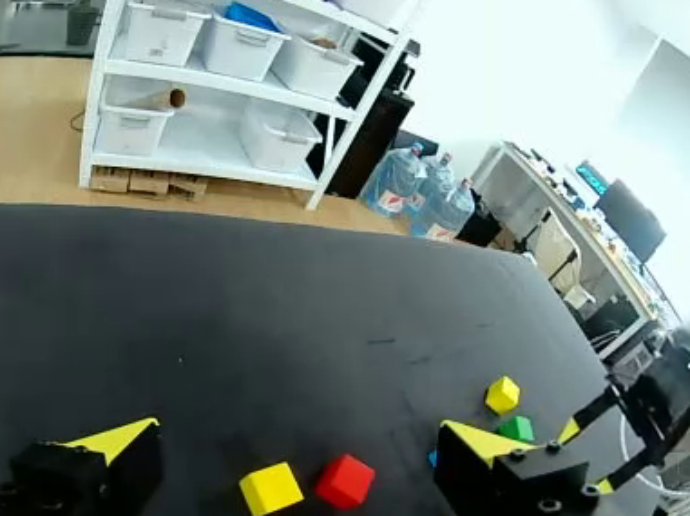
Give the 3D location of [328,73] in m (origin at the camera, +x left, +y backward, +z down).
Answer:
(0.049, -1.461, -0.772)

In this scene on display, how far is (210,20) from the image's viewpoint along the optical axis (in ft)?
3.841

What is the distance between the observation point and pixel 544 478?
61mm

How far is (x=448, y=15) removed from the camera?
2044mm

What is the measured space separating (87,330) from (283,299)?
198mm

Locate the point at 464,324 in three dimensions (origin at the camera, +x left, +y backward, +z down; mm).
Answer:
(-173, -525, 93)

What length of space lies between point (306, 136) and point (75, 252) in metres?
1.517

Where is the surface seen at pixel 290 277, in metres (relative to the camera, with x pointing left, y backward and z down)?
(0.060, -0.417, 0.022)

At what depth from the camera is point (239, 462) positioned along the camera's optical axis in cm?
24.5

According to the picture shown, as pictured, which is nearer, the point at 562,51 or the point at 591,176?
the point at 562,51

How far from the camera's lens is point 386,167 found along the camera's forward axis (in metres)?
2.220

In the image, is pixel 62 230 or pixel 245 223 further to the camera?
pixel 245 223

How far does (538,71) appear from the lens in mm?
2554

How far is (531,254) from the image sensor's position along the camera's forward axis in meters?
2.379

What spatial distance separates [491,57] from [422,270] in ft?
8.266

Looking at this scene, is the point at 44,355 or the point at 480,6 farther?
the point at 480,6

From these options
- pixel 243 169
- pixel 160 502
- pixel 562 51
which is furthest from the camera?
pixel 562 51

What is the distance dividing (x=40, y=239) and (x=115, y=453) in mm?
325

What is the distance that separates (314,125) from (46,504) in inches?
73.81

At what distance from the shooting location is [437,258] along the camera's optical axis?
0.625 metres

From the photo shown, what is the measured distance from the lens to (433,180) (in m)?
2.224

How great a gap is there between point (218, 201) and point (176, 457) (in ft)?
5.169

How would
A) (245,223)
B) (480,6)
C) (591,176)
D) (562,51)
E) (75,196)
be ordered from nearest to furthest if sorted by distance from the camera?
(245,223)
(75,196)
(480,6)
(562,51)
(591,176)
